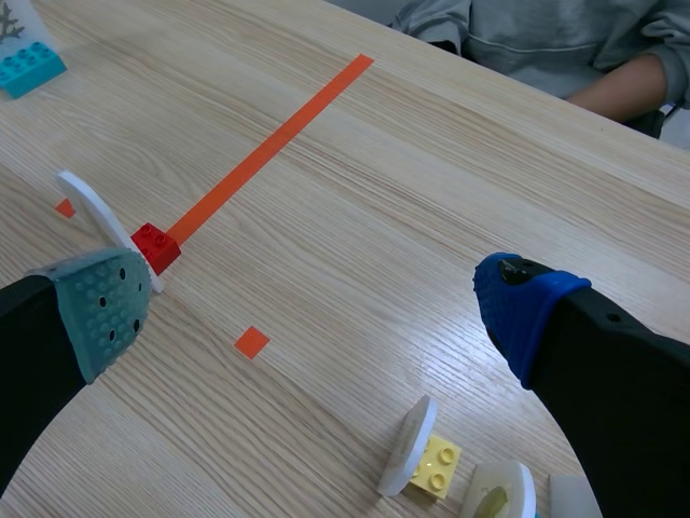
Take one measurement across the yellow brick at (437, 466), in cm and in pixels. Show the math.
Physical size ≈ 3.3 cm
Edge pixels: (426, 493), (448, 441)
Size in pixels = √((448 - 426)² + (493 - 441)²) = 56 px
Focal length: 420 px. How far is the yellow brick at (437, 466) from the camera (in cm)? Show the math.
Depth = focal length × physical size / size in pixels = 420 × 3.3 / 56 = 24.8 cm
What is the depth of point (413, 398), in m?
0.30
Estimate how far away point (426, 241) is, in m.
0.36
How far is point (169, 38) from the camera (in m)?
0.49
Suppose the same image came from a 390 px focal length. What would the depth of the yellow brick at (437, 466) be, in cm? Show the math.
Depth = focal length × physical size / size in pixels = 390 × 3.3 / 56 = 23.0 cm
